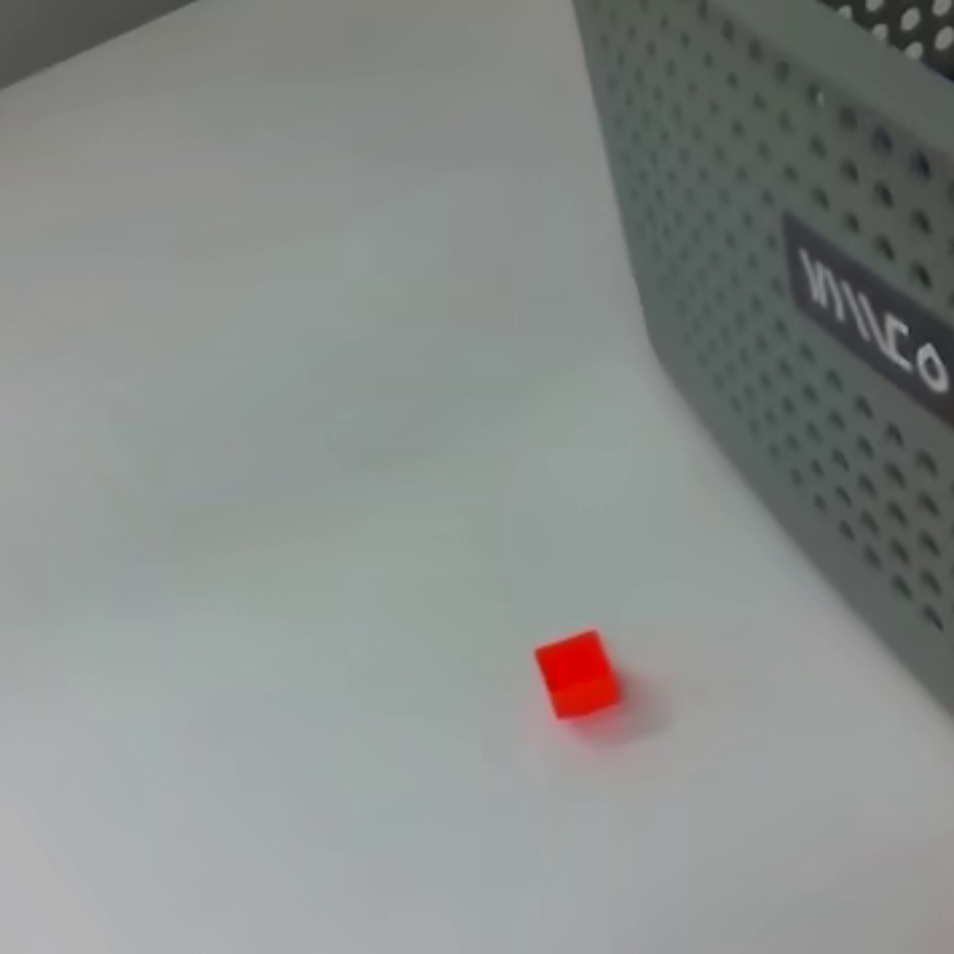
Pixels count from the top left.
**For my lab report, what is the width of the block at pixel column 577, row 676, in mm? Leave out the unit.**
17

